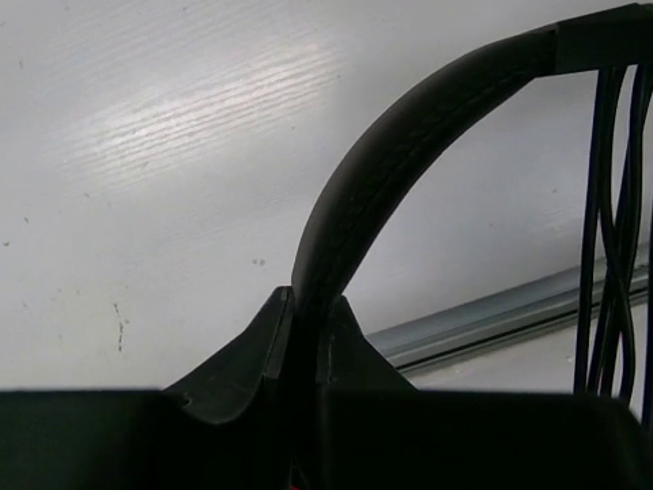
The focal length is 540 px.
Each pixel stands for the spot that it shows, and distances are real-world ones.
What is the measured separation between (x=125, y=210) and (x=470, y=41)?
266mm

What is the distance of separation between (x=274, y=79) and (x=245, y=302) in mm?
164

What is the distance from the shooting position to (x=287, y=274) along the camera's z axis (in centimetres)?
39.8

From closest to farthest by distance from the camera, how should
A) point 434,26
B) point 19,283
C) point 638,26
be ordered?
point 638,26 < point 434,26 < point 19,283

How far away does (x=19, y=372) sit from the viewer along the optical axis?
0.430 metres

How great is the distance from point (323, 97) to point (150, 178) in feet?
0.444

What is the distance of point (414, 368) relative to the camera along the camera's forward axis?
41.6cm

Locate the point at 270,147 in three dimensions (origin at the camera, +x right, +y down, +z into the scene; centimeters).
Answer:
(-3.9, -6.8, 37.3)

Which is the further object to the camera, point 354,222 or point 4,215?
point 4,215

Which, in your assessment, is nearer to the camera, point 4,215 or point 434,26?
point 434,26

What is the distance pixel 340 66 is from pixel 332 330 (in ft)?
0.928

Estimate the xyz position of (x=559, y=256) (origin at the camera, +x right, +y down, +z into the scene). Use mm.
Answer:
(171, 8, 388)

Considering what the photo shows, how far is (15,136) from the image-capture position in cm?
37.6

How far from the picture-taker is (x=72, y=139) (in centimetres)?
37.5

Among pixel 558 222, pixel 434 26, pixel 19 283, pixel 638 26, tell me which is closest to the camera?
pixel 638 26

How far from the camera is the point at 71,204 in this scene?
38.9cm

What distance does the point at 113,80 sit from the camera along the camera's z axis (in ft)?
1.191

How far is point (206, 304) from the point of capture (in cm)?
40.8

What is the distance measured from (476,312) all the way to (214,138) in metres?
0.231

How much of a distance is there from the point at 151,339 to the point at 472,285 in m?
0.250

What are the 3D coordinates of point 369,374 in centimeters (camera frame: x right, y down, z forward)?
(0.7, 2.1, 8.6)

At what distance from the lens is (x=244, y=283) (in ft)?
1.319

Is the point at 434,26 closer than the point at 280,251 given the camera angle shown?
Yes
